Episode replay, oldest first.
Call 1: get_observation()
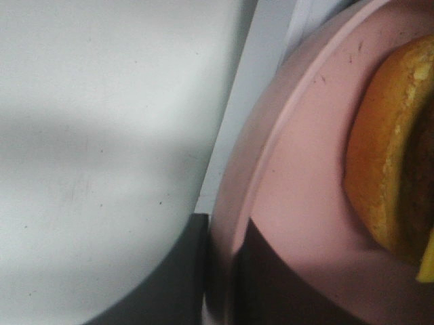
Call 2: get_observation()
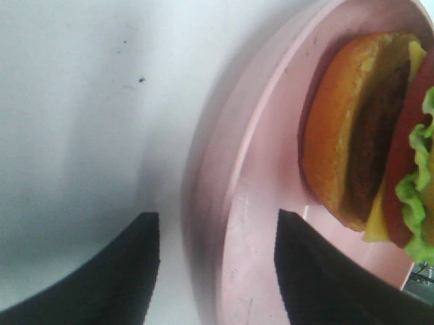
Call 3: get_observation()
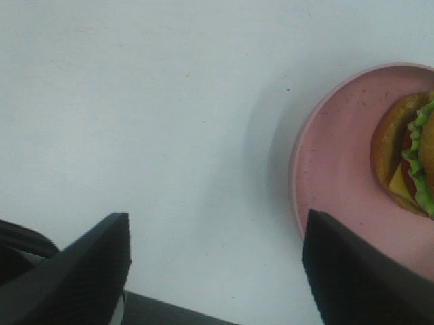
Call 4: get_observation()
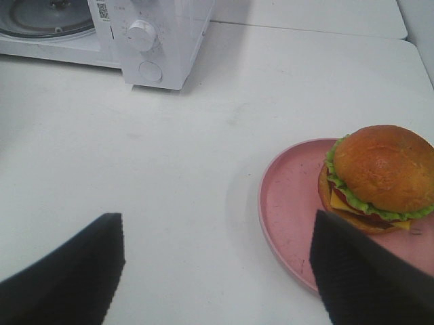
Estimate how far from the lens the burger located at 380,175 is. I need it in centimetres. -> 32.7cm
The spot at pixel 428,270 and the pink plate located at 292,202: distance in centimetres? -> 15.4cm
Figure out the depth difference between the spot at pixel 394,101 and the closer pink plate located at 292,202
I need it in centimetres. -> 13.4cm
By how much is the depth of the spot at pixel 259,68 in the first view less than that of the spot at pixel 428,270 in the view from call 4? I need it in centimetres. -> 21.2cm
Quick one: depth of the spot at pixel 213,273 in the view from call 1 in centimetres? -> 9.9cm
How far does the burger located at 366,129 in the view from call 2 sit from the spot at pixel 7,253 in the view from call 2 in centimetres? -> 13.7cm
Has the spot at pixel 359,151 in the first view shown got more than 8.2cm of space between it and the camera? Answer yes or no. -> Yes
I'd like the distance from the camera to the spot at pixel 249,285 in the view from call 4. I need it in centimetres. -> 35.0cm
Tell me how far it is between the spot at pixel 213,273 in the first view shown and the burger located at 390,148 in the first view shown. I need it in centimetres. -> 8.8cm
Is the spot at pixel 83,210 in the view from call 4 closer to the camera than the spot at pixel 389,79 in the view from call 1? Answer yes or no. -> No
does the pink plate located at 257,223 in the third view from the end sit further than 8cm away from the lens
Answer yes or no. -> Yes
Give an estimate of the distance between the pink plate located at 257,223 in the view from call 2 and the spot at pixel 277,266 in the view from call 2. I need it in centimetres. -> 4.7cm
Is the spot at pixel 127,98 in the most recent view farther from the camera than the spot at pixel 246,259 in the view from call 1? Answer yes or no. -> Yes
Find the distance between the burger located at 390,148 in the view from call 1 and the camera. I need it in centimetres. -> 13.7cm
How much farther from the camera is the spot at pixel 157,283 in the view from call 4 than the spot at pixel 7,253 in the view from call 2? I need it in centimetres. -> 25.3cm
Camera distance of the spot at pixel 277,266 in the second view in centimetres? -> 11.9cm
